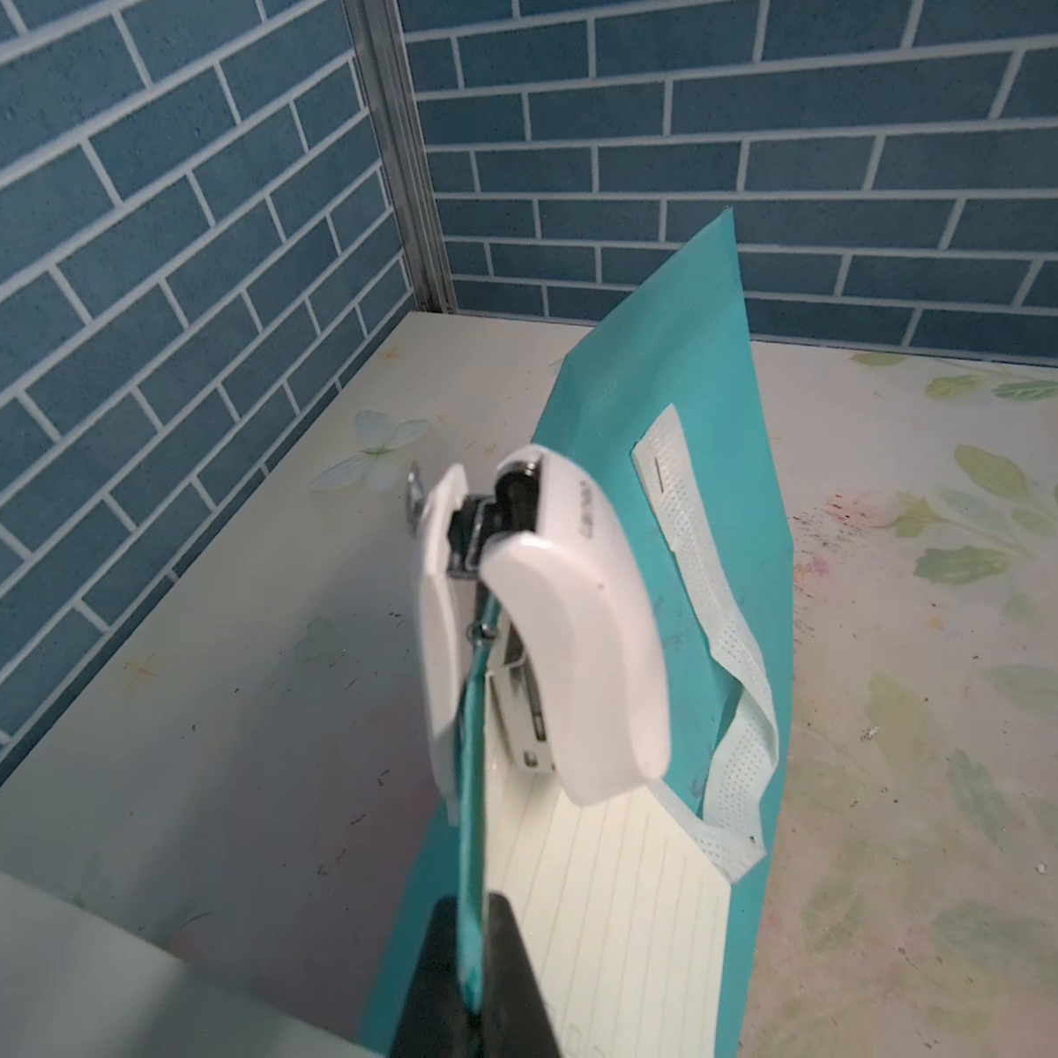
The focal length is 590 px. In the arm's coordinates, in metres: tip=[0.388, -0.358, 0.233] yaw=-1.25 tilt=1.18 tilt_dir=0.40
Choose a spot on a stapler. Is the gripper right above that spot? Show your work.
Stapler: pixel (569, 633)
Going straight down, the gripper lands at: (471, 904)
Gap right in the image ≈ 0.020 m
Gap up in the image ≈ 0.030 m
Image right, in the arm's axes = (cos(yaw), sin(yaw)) = (cos(-1.25), sin(-1.25)) = (0.315, -0.949)
Image up, in the arm's axes = (-sin(yaw), cos(yaw)) = (0.949, 0.315)
Move = gap right × image right + gap up × image up = 0.020 × (0.315, -0.949) + 0.030 × (0.949, 0.315) = (0.035, -0.010) m
Target = tip + move = (0.388, -0.358) + (0.035, -0.010) = (0.423, -0.368) m
Length of the move = √(0.035² + (-0.010)²) = 0.036 m
Lined up (within 0.02 m)? 0.036 ≥ 0.02, so no
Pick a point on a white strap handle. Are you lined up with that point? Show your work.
White strap handle: pixel (684, 524)
Going straight down, the gripper lands at: (471, 904)
Gap right in the image ≈ 0.064 m
Gap up in the image ≈ 0.116 m
Image right, in the arm's axes = (cos(yaw), sin(yaw)) = (cos(-1.25), sin(-1.25)) = (0.315, -0.949)
Image up, in the arm's axes = (-sin(yaw), cos(yaw)) = (0.949, 0.315)
Move = gap right × image right + gap up × image up = 0.064 × (0.315, -0.949) + 0.116 × (0.949, 0.315) = (0.130, -0.024) m
Target = tip + move = (0.388, -0.358) + (0.130, -0.024) = (0.518, -0.382) m
Length of the move = √(0.130² + (-0.024)²) = 0.132 m
Lined up (within 0.02 m)? 0.132 ≥ 0.02, so no
